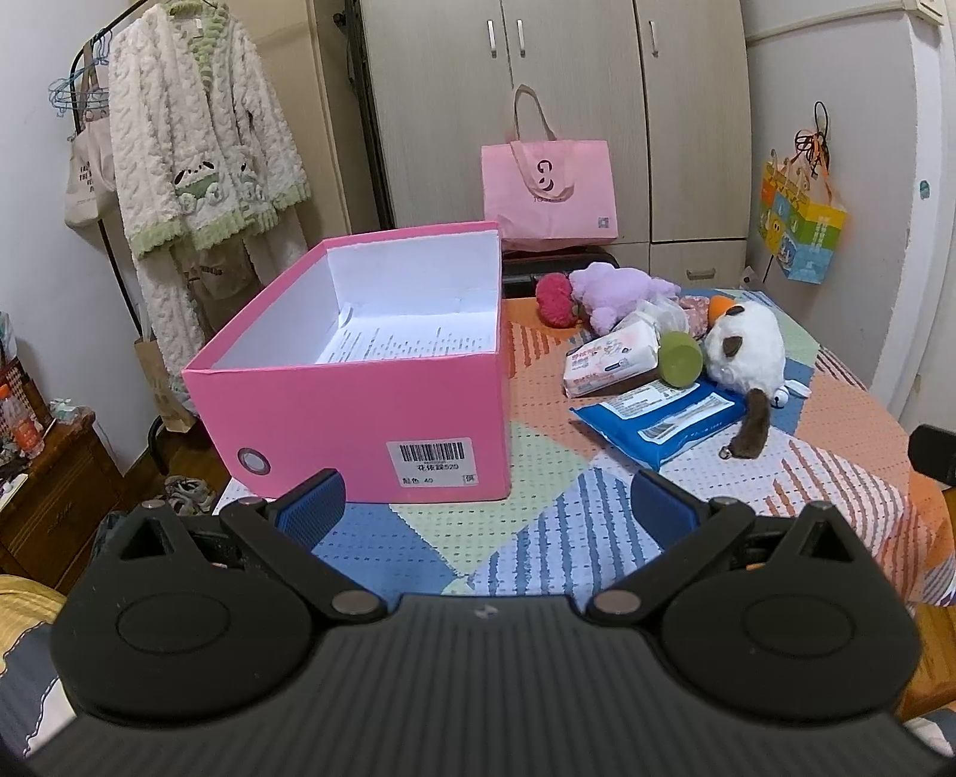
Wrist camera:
(1) Which is nearer the left edge of the frame, the fluffy robe or the red fuzzy toy at <553, 291>? Return JSON.
Solution: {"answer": "the fluffy robe"}
(2) To approach the white tissue pack from the side away from the fluffy robe, do I come in from the left or right, in the camera view? Return JSON.
Solution: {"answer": "right"}
